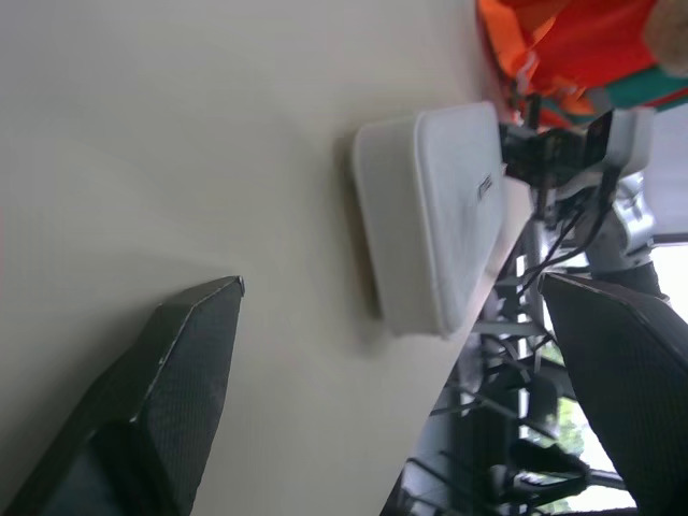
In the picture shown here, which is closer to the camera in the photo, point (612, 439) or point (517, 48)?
point (612, 439)

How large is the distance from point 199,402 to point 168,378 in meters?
0.012

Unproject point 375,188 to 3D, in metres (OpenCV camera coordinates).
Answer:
(0.010, -0.023, 0.137)

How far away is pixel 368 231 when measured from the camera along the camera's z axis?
0.144 m

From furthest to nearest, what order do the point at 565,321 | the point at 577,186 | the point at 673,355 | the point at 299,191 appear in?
the point at 577,186 → the point at 299,191 → the point at 565,321 → the point at 673,355

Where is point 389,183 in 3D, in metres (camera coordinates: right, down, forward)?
(0.014, -0.024, 0.135)

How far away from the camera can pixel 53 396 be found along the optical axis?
0.232 ft

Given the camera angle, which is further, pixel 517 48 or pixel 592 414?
pixel 517 48

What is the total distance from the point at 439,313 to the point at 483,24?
1.203 ft

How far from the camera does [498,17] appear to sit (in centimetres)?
42.4

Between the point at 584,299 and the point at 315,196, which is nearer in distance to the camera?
the point at 584,299

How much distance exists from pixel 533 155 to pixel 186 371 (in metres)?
0.346

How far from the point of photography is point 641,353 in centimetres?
6.6

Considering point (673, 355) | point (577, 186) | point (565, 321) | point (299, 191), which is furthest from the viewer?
point (577, 186)

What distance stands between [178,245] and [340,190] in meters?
0.076

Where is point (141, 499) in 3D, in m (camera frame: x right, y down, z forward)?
(-0.029, 0.035, 0.061)

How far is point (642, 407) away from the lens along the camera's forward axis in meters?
0.066

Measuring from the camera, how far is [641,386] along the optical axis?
6.6 cm

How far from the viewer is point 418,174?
0.132 meters

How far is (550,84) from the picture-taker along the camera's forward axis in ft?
1.721

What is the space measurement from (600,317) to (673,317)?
0.011 meters

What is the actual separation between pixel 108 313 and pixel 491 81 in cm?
43.4

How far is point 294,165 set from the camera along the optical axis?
0.441ft
